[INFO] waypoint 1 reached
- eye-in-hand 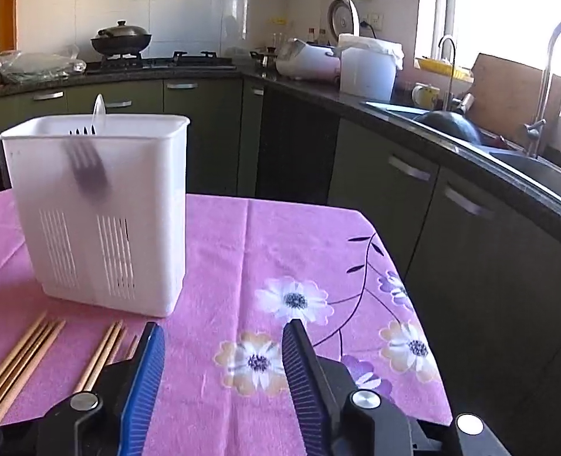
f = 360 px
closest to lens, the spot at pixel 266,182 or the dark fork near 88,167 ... The dark fork near 88,167.
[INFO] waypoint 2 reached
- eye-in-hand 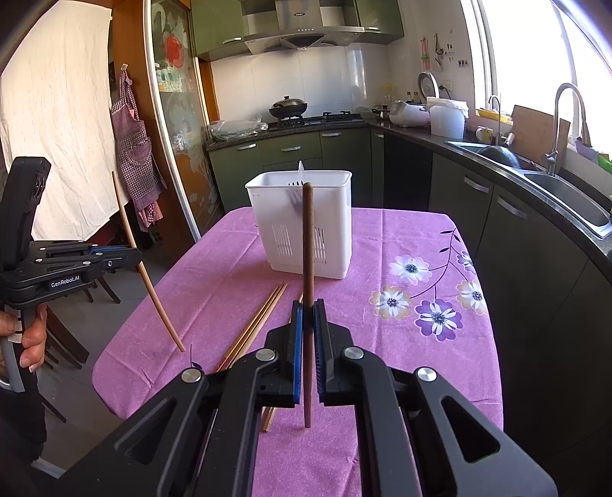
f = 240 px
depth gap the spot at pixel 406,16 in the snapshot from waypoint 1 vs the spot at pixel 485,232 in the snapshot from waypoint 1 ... 76 cm.
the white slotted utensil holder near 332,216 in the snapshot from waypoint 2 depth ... 30 cm.
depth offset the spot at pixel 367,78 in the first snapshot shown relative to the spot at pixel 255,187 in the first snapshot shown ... -57 cm.
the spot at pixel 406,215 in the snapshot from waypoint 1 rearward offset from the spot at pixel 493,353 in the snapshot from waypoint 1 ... 24 cm.
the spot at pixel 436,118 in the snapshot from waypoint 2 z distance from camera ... 97 cm.
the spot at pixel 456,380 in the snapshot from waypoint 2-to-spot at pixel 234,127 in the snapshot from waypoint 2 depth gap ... 144 cm.
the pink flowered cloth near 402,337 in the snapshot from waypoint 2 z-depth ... 27 cm.
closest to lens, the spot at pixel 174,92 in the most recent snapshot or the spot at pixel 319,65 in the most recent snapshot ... The spot at pixel 174,92 in the most recent snapshot.
